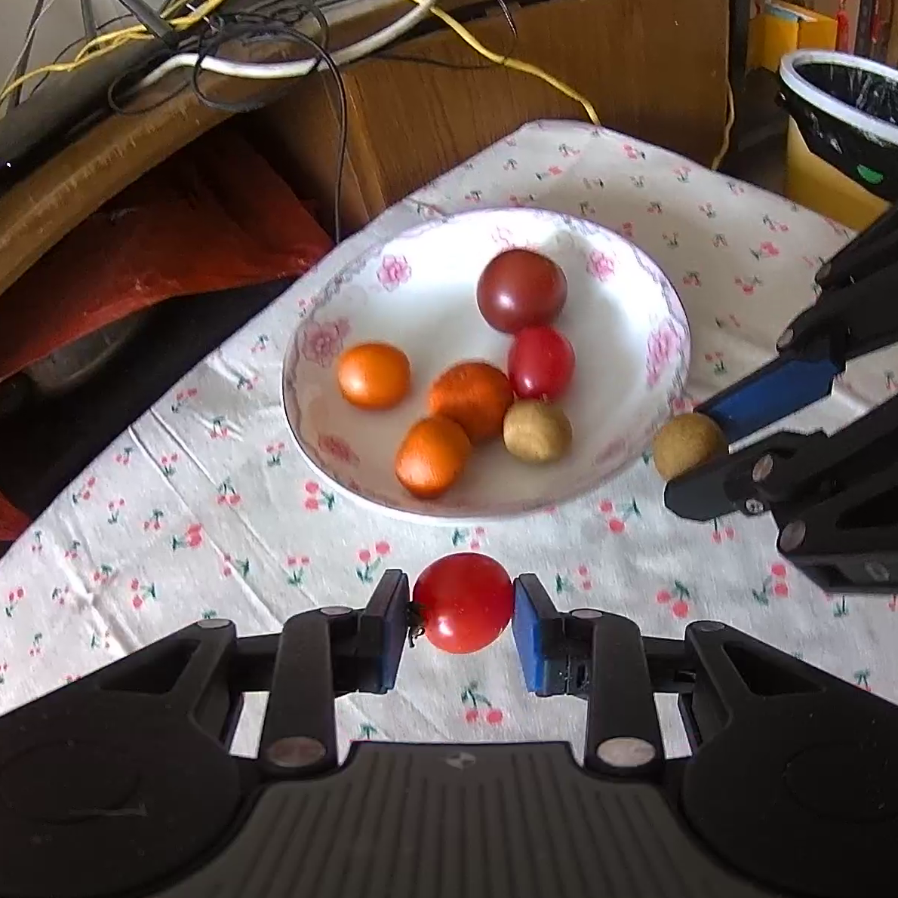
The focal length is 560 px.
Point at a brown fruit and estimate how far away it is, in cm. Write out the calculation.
Position in the image: (537, 430)
Edges: (502, 432), (571, 432)
Size in the image = 571 - 502 = 69 px
Real size ≈ 2.6 cm
Depth = focal length * real size / size in the image = 560 * 2.6 / 69 = 21.1 cm
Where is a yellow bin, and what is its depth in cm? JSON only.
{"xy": [864, 127], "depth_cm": 34.0}
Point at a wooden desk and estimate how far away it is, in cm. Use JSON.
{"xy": [41, 180], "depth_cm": 21.7}
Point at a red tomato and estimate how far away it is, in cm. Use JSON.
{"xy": [462, 601], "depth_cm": 14.2}
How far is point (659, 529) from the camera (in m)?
0.206
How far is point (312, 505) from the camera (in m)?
0.237
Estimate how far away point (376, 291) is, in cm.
28.0
